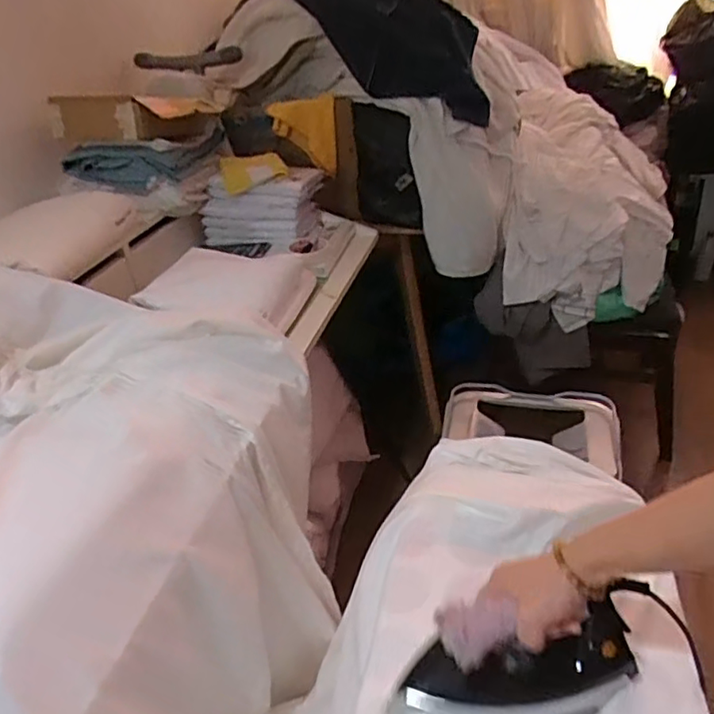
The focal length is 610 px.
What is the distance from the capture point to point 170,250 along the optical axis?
48.09 inches

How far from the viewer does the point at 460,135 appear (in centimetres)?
135.2

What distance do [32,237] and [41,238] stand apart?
0.045ft

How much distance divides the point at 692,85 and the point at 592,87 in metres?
0.358

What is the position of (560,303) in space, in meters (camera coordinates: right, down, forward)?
(0.517, -0.136, 1.546)

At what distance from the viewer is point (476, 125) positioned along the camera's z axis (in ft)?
4.335

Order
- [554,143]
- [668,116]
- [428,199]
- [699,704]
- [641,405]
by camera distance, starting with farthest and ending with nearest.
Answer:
1. [668,116]
2. [641,405]
3. [554,143]
4. [428,199]
5. [699,704]

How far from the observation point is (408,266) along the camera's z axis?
158.8 centimetres

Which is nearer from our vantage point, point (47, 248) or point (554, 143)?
point (47, 248)

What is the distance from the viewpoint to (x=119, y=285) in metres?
1.156

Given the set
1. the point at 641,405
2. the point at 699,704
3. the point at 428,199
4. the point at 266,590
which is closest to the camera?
the point at 699,704

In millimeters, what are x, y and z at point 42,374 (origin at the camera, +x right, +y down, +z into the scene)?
(-444, 25, 858)

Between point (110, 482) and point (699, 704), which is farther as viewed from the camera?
point (110, 482)

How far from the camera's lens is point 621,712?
54.5cm

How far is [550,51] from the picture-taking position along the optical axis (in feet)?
7.677

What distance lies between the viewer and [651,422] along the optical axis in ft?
6.043

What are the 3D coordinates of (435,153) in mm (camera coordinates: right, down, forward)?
(178, -463, 1385)

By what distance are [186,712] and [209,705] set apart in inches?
2.17

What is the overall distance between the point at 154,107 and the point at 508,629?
106.7cm

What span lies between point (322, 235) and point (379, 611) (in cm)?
84.9

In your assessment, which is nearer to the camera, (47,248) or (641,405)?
(47,248)

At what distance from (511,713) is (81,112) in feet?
3.859

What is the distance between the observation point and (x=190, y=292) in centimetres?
103.9
